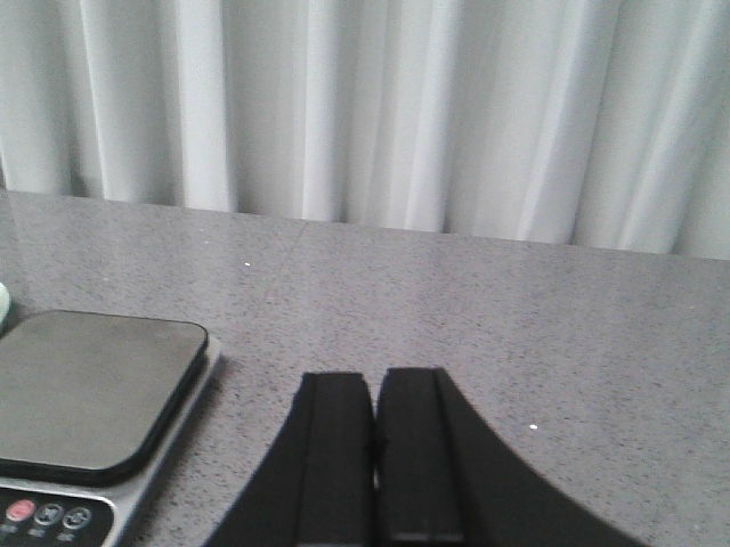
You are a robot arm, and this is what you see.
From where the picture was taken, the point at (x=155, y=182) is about 74.8 cm away.
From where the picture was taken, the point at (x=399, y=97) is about 65.9 cm away.
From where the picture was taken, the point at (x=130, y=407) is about 33.8 cm away.
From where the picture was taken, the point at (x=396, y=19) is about 62.7 cm away.
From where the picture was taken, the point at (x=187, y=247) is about 61.7 cm away.
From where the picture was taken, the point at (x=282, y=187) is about 73.0 cm away.
